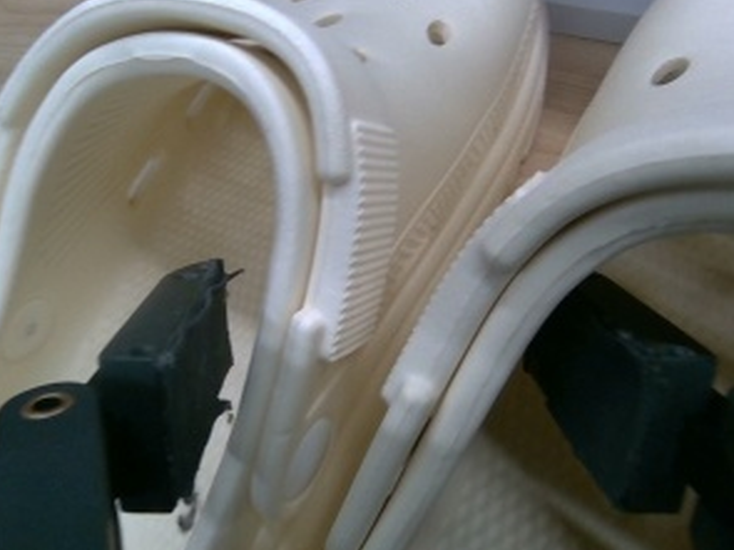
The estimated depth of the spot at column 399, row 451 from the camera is 0.078 m.
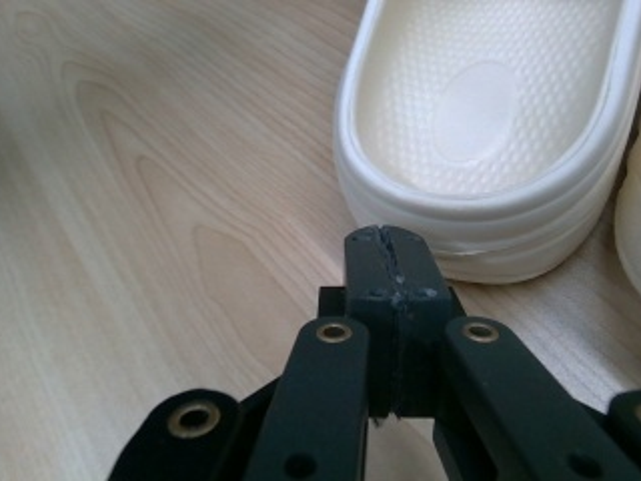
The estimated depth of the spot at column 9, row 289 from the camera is 0.196 m.
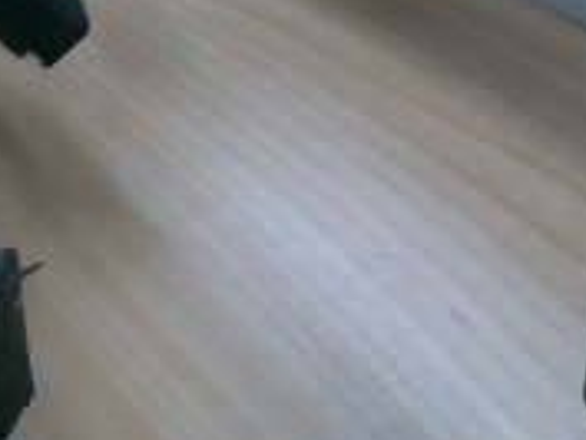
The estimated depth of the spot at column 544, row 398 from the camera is 0.160 m.
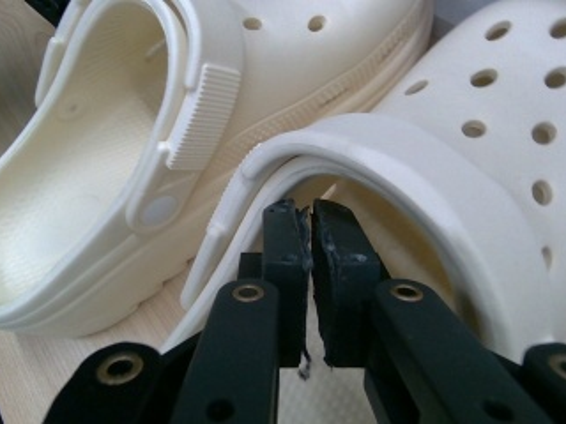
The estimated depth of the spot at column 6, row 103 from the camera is 0.266 m.
